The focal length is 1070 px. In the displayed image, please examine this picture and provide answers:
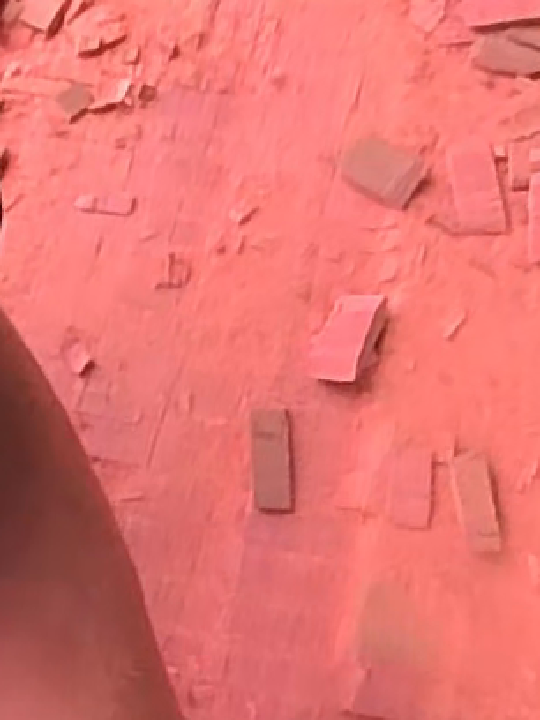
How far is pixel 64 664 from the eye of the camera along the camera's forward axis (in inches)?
11.86

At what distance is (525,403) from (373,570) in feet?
0.37

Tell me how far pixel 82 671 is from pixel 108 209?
33.8 centimetres

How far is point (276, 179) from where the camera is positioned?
59.8cm

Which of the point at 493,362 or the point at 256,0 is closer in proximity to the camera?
the point at 493,362

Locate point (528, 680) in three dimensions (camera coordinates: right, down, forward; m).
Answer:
(0.115, 0.142, 0.477)

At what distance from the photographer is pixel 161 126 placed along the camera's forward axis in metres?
0.61

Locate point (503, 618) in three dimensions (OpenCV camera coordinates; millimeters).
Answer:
(106, 117, 488)

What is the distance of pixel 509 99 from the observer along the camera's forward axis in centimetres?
60.5

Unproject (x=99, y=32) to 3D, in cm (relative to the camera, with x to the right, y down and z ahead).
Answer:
(-10.1, -19.3, 63.0)

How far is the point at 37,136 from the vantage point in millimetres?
610

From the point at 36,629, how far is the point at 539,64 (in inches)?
17.90

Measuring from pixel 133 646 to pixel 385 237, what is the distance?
1.058 ft

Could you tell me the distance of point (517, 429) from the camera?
526mm

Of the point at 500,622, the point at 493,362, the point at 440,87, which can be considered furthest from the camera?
the point at 440,87

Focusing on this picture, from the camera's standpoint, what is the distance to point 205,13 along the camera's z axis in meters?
0.64

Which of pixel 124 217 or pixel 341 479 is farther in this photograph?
pixel 124 217

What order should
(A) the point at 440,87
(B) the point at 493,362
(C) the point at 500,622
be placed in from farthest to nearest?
(A) the point at 440,87 > (B) the point at 493,362 > (C) the point at 500,622

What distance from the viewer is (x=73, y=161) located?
60.5 cm

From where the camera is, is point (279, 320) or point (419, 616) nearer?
point (419, 616)

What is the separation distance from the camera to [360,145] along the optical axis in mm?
598

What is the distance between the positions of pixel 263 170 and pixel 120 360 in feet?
0.45

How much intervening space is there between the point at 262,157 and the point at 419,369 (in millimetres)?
157
